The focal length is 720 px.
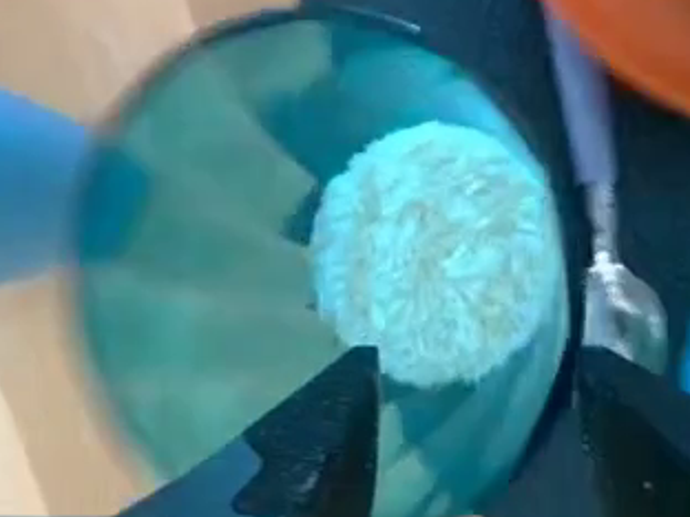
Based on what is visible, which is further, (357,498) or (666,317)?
(666,317)

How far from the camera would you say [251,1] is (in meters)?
0.28

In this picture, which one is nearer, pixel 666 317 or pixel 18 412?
pixel 666 317

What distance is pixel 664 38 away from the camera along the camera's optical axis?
0.23 m

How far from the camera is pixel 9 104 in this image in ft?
0.79

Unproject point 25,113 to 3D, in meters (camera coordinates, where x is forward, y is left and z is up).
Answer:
(0.246, 0.105, 0.048)

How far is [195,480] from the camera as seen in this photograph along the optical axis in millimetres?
67

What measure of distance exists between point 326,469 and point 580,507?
223mm

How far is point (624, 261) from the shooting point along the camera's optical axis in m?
0.25

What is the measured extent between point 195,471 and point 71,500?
283mm

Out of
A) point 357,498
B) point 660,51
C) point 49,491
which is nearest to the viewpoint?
point 357,498

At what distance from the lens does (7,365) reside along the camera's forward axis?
0.32 metres

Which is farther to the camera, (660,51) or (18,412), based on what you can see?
(18,412)

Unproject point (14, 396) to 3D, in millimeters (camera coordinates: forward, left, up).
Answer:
(322, 141, -59)

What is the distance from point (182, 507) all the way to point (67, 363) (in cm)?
27.3

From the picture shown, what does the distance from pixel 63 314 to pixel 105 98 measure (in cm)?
9.2

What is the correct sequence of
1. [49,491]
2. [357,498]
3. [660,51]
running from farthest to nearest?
[49,491] → [660,51] → [357,498]

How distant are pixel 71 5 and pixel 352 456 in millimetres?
279

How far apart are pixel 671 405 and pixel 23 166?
208 mm

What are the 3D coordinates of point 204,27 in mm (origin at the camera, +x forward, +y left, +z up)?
(288, 55, 92)

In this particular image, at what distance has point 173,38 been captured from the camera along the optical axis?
29.2 cm

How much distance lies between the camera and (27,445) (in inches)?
12.67

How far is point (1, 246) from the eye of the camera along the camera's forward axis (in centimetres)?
23.0
